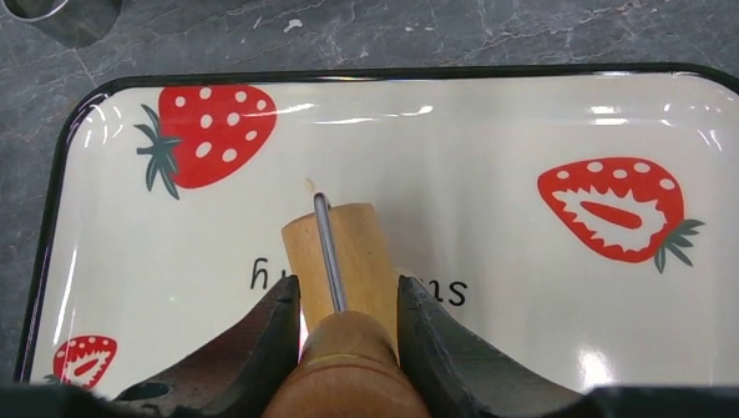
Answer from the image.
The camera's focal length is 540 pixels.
Using depth, how far is the point at (107,376) from the point at (279,48)? A rough figure will do. Reply in plain English.
Estimated: 20 centimetres.
Judging from the image, how far is the point at (588,283) from the point at (547,44)? A rough figure will do. Reply in plain English.
About 12 centimetres apart.
depth from camera for the point at (588,283)
A rough figure will do. Reply in plain English.
Maybe 23 centimetres.
How far does the camera sit from the point at (547,44)? A rough figure will do. Reply in plain English.
Maybe 26 centimetres.
By what amount is the point at (132,366) deeper than the point at (728,335)? A rough figure will do. Reply in plain English.
It's 6 centimetres deeper.
What's the camera depth reading for the point at (279,48)? A rough figure will do. Reply in plain English.
That's 30 centimetres.
Depth estimate for the point at (107,376), please. A rough figure will do. Reply in plain English.
It's roughly 28 centimetres from the lens.
depth of the point at (431,81)
A rough figure will do. Reply in plain English.
Roughly 27 centimetres.
